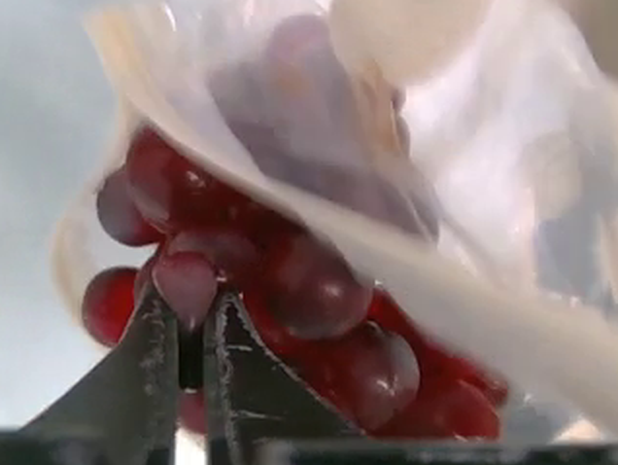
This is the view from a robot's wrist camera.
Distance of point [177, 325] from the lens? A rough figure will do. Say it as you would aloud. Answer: Twelve centimetres
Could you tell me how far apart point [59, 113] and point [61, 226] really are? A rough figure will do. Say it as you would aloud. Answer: Five centimetres
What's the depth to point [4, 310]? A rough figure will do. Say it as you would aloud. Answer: Thirty-four centimetres
